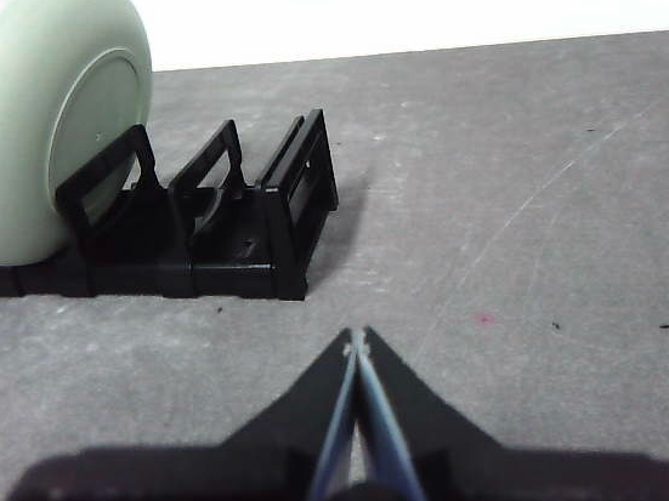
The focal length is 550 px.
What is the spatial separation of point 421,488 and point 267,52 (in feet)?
2.570

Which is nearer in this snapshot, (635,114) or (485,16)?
(635,114)

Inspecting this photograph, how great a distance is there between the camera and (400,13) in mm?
719

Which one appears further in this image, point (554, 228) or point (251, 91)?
point (251, 91)

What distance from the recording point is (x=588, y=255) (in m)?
0.329

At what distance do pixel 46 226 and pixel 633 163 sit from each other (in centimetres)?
41.0

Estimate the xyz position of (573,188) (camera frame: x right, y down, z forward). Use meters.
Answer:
(0.175, -0.045, 0.393)

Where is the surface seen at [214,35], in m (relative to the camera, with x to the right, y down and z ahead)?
(-0.170, -0.305, 0.779)

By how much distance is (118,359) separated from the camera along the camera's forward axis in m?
0.318

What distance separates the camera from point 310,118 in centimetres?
37.5

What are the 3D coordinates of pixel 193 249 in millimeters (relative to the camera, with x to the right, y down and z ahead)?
(-90, -1, 354)

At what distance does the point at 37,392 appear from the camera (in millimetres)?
305

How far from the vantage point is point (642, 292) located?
29.6 cm

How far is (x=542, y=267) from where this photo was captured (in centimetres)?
32.6

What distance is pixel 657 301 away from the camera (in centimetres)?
29.0

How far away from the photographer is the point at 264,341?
0.312m

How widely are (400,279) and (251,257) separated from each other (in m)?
0.093

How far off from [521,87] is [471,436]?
55.4 centimetres

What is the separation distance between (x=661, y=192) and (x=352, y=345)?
1.128ft

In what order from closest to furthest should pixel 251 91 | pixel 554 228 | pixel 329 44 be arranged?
1. pixel 554 228
2. pixel 251 91
3. pixel 329 44

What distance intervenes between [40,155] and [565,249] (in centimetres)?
31.0

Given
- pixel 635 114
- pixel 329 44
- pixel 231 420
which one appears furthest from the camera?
pixel 329 44

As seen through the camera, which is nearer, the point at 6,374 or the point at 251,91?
the point at 6,374
